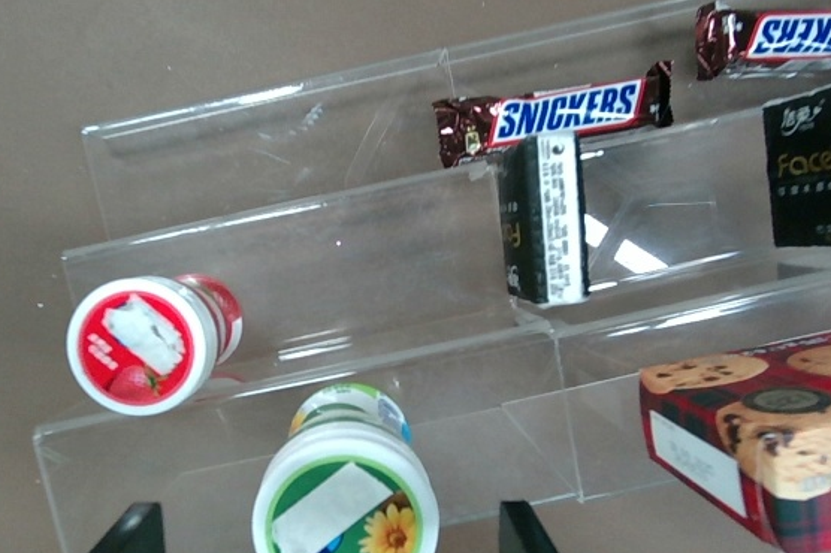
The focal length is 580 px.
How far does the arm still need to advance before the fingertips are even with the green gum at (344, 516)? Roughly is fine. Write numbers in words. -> eleven millimetres
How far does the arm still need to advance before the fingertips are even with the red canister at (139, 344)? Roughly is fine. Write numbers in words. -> seventy-two millimetres
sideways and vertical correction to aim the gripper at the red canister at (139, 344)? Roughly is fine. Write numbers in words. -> left eighty millimetres, up thirty-one millimetres
